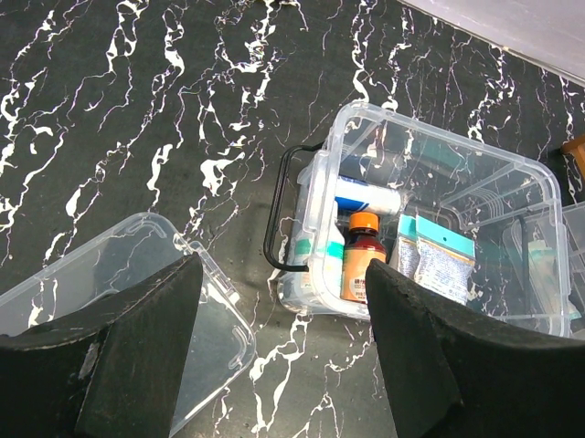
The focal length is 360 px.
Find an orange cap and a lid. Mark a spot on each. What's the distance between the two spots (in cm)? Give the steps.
Orange cap: at (362, 219), depth ≈ 35.5 cm
Lid: at (141, 245), depth ≈ 32.7 cm
Gap in the image plane ≈ 20.9 cm
Depth gap = 35.5 - 32.7 = 2.8 cm
Distance = √(gap in the image plane² + depth gap²) = √(20.9² + 2.8²) = 21.1 cm
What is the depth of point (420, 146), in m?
0.313
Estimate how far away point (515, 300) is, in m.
0.337
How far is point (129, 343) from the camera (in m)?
0.085
